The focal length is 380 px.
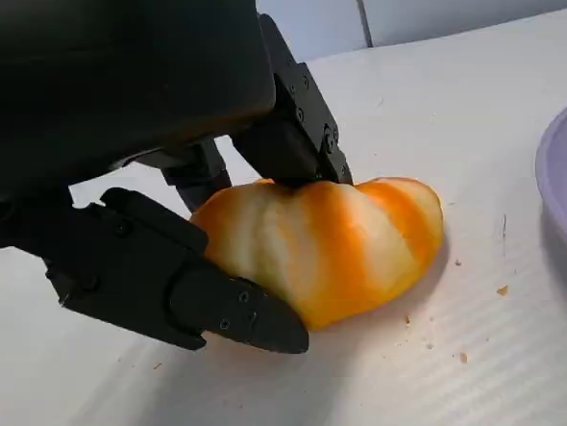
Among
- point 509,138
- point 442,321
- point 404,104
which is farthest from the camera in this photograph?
point 404,104

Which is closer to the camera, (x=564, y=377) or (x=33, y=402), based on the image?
(x=564, y=377)

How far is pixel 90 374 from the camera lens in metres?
0.173

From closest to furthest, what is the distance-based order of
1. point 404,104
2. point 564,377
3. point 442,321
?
point 564,377 → point 442,321 → point 404,104

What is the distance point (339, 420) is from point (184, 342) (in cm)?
5.9

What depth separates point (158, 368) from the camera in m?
0.162

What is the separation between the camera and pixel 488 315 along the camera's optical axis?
0.131 meters

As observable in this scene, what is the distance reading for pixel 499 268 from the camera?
0.146 m

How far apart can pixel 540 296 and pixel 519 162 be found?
88 mm

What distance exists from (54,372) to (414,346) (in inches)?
6.60

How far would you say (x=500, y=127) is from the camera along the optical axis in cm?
22.4

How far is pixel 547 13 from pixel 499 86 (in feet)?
0.487

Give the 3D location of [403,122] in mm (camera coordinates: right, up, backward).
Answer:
(86, 65, -271)

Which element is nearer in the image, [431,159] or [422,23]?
[431,159]

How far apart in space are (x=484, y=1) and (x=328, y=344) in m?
0.383

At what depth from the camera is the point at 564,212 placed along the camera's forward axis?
0.448ft

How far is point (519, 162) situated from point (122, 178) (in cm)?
35.2

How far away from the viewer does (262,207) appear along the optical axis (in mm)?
135

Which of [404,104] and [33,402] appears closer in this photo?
[33,402]

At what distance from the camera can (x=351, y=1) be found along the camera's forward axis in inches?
16.39

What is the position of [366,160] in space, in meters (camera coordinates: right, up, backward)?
(0.054, 0.034, -0.246)

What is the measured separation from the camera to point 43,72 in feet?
0.174

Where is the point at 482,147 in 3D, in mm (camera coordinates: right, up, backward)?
(113, 37, -214)
